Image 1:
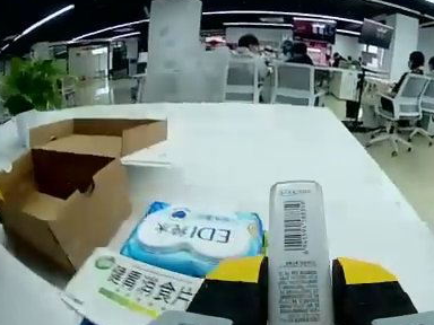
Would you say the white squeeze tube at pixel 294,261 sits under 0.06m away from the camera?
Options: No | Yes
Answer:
No
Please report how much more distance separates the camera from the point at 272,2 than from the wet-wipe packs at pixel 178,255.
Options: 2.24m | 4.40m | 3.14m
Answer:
4.40m
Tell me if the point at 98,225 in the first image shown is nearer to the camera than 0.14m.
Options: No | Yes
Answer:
No
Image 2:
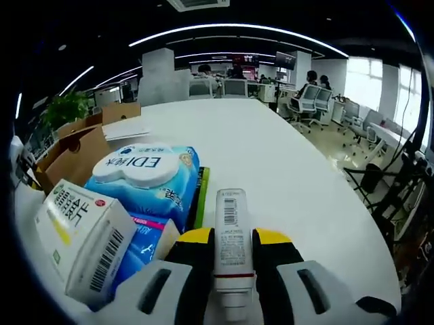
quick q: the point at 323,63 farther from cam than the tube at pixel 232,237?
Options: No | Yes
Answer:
Yes
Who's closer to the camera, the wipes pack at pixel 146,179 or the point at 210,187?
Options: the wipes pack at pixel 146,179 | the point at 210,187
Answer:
the wipes pack at pixel 146,179
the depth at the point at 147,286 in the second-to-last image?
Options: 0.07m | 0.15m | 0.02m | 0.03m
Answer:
0.15m
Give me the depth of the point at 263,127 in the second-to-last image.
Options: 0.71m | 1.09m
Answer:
0.71m
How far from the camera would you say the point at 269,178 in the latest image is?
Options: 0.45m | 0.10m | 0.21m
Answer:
0.21m
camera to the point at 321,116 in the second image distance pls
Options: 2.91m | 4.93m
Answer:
2.91m
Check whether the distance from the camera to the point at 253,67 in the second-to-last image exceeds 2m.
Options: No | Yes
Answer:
Yes
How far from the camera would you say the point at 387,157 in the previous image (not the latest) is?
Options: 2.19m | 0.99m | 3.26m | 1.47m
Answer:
2.19m
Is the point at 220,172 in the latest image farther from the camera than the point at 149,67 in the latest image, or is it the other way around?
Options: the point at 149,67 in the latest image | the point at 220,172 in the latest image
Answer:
the point at 149,67 in the latest image
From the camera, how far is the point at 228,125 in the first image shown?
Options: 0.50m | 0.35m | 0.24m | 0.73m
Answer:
0.73m
